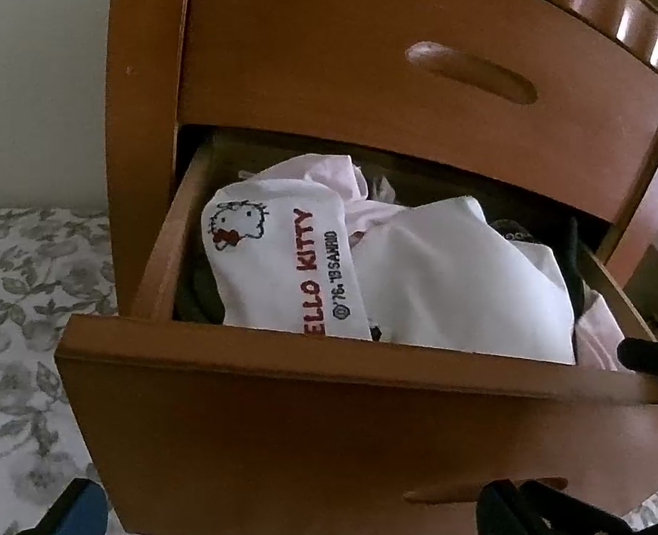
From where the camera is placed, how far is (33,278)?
1.598 feet

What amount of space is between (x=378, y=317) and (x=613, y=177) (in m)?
0.257

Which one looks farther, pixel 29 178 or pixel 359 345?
pixel 29 178

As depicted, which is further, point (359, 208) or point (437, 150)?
point (437, 150)

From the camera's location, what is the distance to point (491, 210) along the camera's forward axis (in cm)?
36.8

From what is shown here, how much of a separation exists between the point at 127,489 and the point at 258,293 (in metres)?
0.113

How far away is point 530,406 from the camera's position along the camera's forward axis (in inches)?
5.44

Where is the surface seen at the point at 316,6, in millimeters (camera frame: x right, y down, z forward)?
(-4, -160, 232)

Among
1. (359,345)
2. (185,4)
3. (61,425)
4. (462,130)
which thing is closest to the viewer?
(359,345)

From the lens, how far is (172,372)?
113 millimetres

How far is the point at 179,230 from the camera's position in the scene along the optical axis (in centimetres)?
22.0

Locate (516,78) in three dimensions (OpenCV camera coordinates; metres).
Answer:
(0.131, -0.137, 0.267)

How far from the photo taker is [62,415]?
1.131ft

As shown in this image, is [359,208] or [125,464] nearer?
[125,464]

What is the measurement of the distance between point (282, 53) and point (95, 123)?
47.8 centimetres

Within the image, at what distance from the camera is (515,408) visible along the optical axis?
0.138 m

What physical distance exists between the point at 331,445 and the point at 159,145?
0.714ft

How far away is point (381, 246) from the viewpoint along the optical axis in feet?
0.816

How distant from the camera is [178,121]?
26.4 cm

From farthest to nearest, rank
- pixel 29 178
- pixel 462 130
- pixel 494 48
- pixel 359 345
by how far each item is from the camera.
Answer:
pixel 29 178
pixel 462 130
pixel 494 48
pixel 359 345

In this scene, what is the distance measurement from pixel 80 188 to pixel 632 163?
743 mm

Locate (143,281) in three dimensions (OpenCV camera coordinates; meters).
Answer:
(-0.082, 0.004, 0.182)

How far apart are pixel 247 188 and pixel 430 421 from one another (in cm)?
16.8
